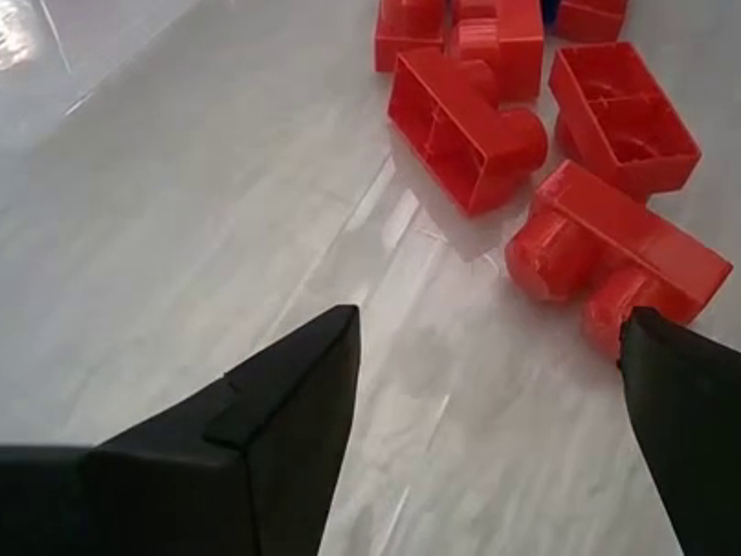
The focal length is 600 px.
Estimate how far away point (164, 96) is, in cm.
26.1
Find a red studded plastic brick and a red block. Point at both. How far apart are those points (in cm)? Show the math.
Red studded plastic brick: at (620, 133), depth ≈ 21.0 cm
Red block: at (591, 243), depth ≈ 18.9 cm
Gap across the image ≈ 4.2 cm
Depth gap = 21.0 - 18.9 = 2.1 cm
Distance = √(gap across the image² + depth gap²) = √(4.2² + 2.1²) = 4.7 cm
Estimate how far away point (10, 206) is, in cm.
22.2
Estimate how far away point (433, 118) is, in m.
0.223
